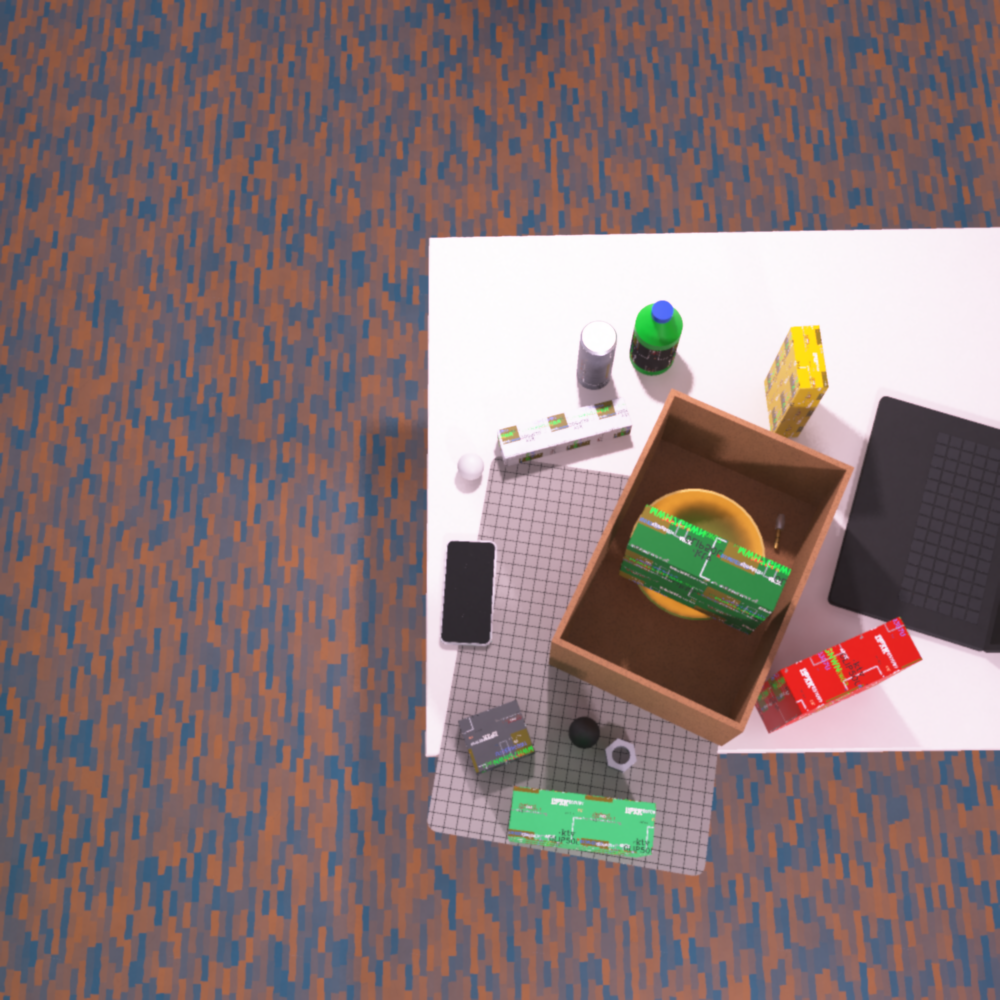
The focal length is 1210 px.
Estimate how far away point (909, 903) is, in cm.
224.6
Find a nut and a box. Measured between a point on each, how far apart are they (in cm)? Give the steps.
Nut: at (629, 750), depth ≈ 162.9 cm
Box: at (496, 737), depth ≈ 163.0 cm
Gap in the image plane ≈ 18.0 cm
Depth gap = 163.0 - 162.9 = 0.1 cm
Distance = sqrt(gap in the image plane^2 + depth gap^2) = sqrt(18.0^2 + 0.1^2) = 18.0 cm
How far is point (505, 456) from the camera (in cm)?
173.8
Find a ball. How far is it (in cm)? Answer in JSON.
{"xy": [584, 732], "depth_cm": 161.5}
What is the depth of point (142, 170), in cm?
274.1
